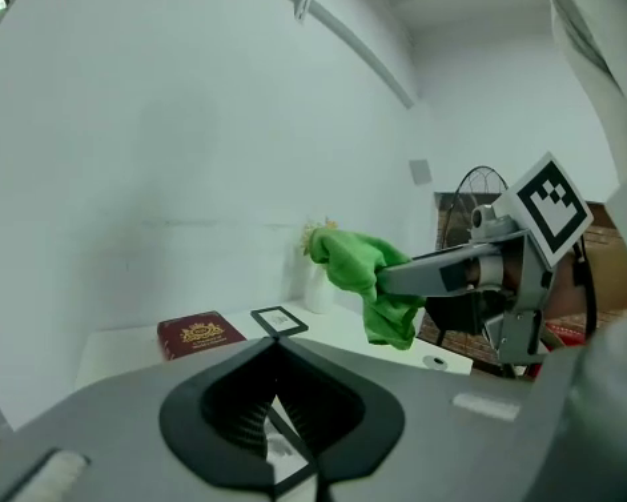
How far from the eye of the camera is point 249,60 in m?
0.481

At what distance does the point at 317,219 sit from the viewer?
807 millimetres

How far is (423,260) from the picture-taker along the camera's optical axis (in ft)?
0.556

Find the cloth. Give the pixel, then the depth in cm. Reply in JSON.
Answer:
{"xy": [365, 273], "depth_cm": 16.1}

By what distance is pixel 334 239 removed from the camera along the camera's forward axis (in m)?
0.155

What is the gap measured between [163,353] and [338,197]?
845 mm

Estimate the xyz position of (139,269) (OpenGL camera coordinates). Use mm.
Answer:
(-419, -50, -373)

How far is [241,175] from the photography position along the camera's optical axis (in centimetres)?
54.3

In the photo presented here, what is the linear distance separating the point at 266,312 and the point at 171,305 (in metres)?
0.289

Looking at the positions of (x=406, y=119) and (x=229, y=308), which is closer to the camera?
(x=229, y=308)

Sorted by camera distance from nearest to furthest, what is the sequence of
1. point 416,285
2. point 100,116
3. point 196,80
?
point 416,285, point 100,116, point 196,80

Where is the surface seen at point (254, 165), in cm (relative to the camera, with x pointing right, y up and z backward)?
(-17.4, 26.6, -57.0)

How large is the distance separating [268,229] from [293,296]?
28.7cm

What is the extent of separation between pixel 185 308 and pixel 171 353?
204 mm

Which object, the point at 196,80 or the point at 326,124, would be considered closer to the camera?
the point at 196,80

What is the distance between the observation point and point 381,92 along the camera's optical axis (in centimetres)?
112.5

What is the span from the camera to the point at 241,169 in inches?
21.27

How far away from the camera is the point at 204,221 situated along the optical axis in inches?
19.04
